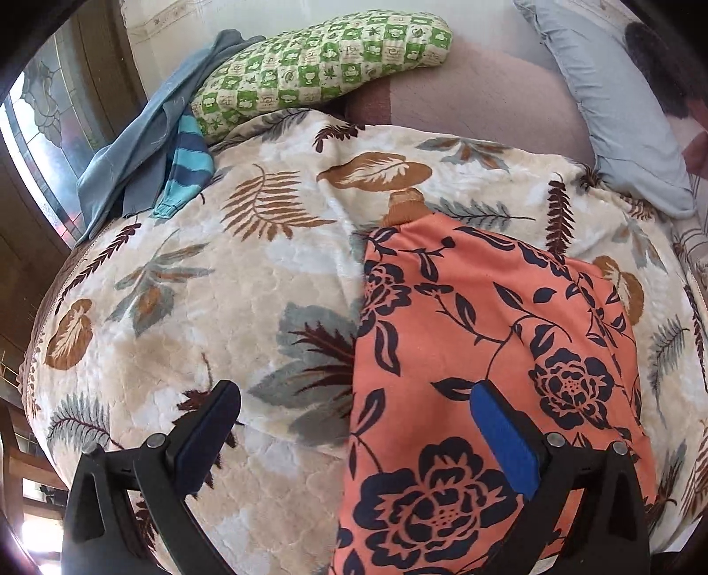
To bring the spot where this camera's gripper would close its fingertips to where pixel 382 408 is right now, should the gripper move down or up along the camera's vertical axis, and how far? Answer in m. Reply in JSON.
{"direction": "down", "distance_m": 0.020}

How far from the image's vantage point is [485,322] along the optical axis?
0.16 meters

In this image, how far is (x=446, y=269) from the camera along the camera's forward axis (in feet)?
0.66

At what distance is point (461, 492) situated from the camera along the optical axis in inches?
4.06

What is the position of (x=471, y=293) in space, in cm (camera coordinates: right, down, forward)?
(8.4, -0.8, 18.1)

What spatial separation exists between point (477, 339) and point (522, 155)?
15.87 inches

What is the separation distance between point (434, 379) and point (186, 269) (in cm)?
27.5

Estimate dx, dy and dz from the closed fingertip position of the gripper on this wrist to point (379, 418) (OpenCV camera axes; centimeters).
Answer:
(1.4, 2.4, 0.2)

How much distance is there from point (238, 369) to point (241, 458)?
0.236 ft

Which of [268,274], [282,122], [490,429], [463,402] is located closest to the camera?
[490,429]

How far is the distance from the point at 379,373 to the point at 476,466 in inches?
2.99

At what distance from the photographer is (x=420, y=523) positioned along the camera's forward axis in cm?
9.6

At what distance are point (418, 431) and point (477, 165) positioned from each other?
394 millimetres

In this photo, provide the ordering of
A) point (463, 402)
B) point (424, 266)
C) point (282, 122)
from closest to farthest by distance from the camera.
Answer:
point (463, 402), point (424, 266), point (282, 122)

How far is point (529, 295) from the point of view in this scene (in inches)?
6.98

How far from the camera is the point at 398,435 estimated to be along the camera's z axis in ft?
0.41

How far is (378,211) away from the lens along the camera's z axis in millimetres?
299

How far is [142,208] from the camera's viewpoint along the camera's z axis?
1.186ft

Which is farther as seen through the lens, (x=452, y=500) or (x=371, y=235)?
(x=371, y=235)

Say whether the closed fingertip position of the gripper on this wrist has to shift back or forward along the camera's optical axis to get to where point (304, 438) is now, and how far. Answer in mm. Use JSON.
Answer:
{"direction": "forward", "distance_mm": 31}

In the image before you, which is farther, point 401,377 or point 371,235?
point 371,235

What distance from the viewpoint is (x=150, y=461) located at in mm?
52

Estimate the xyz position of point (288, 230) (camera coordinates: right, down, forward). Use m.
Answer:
(-0.071, -0.082, 0.288)

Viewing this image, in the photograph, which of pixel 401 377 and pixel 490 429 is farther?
pixel 401 377

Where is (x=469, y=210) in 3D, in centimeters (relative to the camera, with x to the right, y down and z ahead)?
(14.2, -11.6, 29.6)

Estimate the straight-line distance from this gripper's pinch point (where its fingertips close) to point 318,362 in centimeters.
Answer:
7.6

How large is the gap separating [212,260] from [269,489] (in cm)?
23.5
